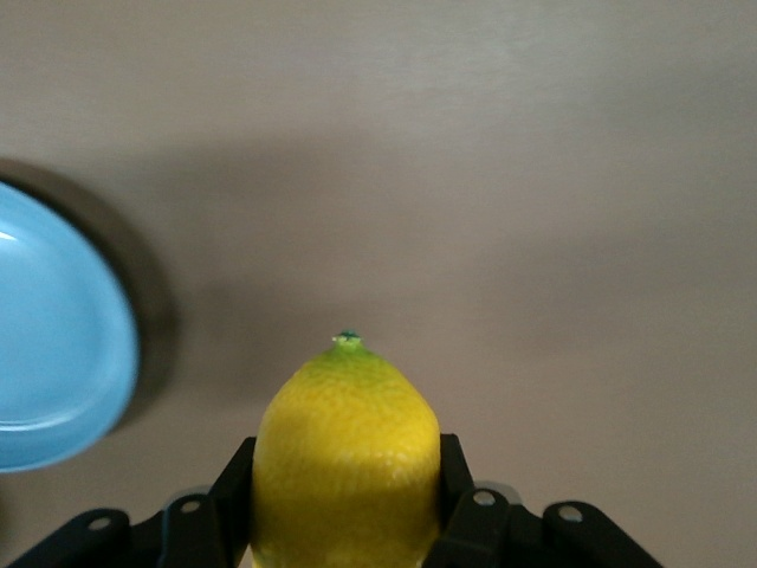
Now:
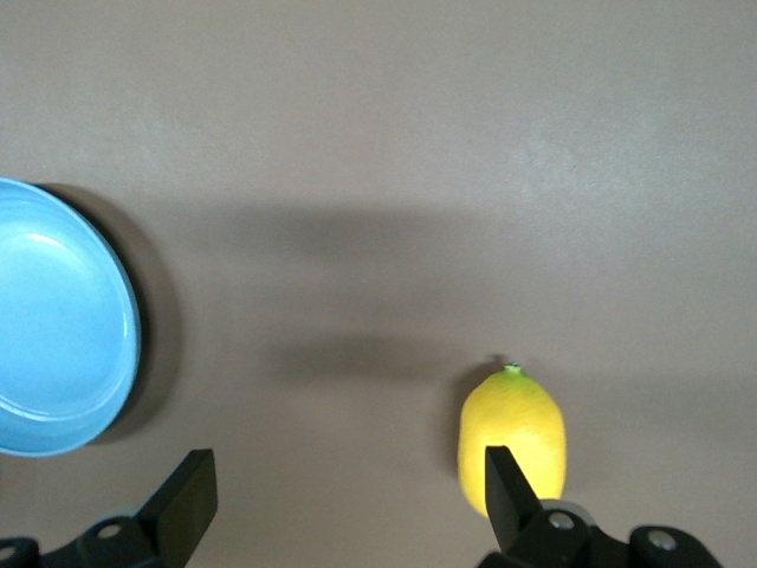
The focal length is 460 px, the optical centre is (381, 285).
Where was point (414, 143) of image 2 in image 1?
[380, 22]
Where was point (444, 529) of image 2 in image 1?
[482, 403]
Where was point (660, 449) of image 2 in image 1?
[656, 274]
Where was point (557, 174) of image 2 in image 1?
[531, 28]
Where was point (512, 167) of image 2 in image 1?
[486, 29]
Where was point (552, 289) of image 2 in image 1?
[544, 149]
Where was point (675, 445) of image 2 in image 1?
[668, 268]
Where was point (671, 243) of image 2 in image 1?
[644, 77]
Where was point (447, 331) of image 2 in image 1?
[451, 217]
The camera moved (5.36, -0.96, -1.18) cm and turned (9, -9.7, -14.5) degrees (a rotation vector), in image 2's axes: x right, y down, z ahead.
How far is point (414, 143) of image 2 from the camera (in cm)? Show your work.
Same point in image 1: (380, 22)
Lens distortion: small
Corrected for the turn = (380, 22) rotated by (-9, 9.7, 14.5) degrees = (510, 122)
Shift in x = 510 - 414 = 96 px
Pixels from centre = 510 - 381 = 129 px
Depth = (focal length * move right - pixels from centre * move ahead) / shift = (460 * 5.36 - 129 * (-1.18)) / 96 = (2465.6 - (-152.22)) / 96 = 2617.82 / 96 = 27.3 cm
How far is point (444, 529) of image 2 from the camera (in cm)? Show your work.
Same point in image 1: (482, 403)
Lens distortion: small
Corrected for the turn = (482, 403) rotated by (-9, 9.7, 14.5) degrees = (529, 527)
Shift in x = 529 - 444 = 85 px
Pixels from centre = 529 - 381 = 148 px
Depth = (focal length * move right - pixels from centre * move ahead) / shift = (460 * 5.36 - 148 * (-1.18)) / 85 = (2465.6 - (-174.64)) / 85 = 2640.24 / 85 = 31.1 cm
